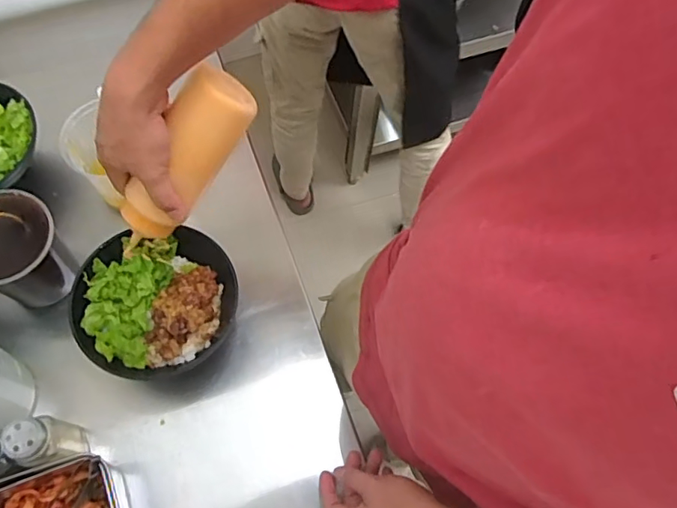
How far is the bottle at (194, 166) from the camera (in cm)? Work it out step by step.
Opposite edges: (232, 76), (136, 239)
True span ≈ 18.3 cm
Apparent span = √((232 − 136)² + (239 − 76)²) = 189 px
Focal length ≈ 520 px
Distance from the camera = focal length × true span ÷ apparent span = 520 × 18.3 ÷ 189 = 50.3 cm
